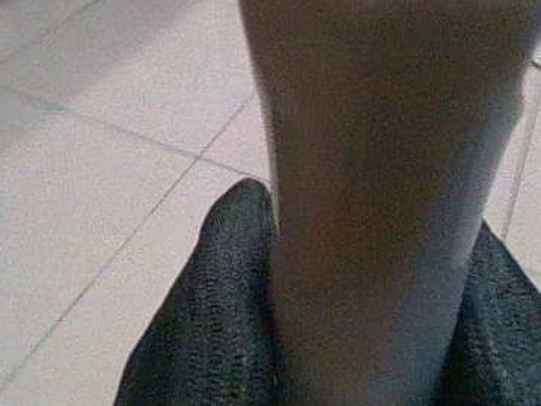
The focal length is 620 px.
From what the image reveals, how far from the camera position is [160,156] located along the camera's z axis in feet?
3.345

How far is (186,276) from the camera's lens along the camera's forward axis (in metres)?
0.075

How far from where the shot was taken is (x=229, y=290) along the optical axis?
0.215 ft

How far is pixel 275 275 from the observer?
6.4cm

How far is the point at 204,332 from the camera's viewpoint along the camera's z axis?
0.201 feet

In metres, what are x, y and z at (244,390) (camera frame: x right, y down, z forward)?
(-0.002, 0.017, 0.056)

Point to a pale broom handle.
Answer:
(389, 107)

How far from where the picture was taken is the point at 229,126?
1078 millimetres

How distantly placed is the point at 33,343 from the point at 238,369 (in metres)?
0.810

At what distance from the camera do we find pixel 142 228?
913mm

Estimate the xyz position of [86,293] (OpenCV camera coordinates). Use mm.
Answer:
(-246, 121, 841)

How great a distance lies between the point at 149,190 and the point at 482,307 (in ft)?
3.031

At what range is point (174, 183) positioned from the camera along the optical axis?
975 mm

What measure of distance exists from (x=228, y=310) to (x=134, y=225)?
0.875m
